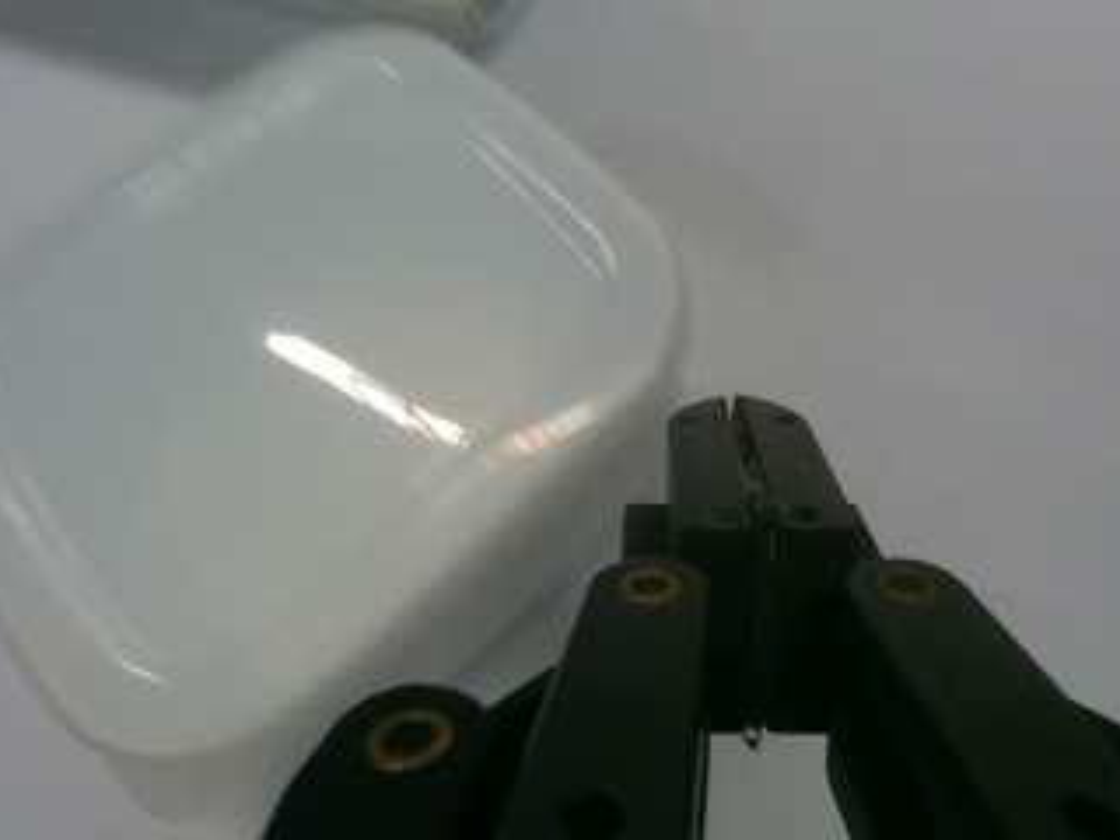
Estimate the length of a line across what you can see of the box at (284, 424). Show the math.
Actual size ≈ 18.6 cm
Edges: (13, 633), (607, 177)
Apparent size = √((607 − 13)² + (633 − 177)²) = 749 px
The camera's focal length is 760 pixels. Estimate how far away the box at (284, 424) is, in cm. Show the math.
Distance = focal length × actual size / apparent size = 760 × 18.6 / 749 = 18.9 cm
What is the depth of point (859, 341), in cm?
19.8
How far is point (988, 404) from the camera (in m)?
0.189
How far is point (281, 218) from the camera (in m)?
0.217
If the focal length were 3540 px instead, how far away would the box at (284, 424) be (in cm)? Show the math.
Distance = focal length × actual size / apparent size = 3540 × 18.6 / 749 = 87.9 cm
